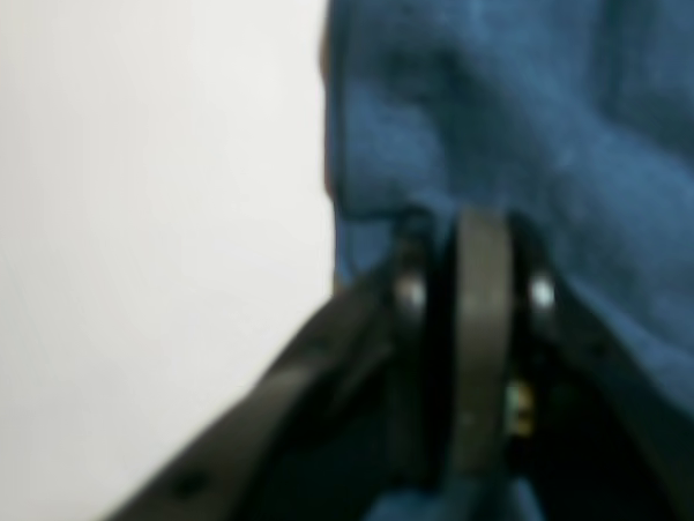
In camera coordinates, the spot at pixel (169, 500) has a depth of 63 millimeters.
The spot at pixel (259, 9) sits 123 millimeters from the camera.
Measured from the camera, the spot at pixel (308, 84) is 122 millimeters away.
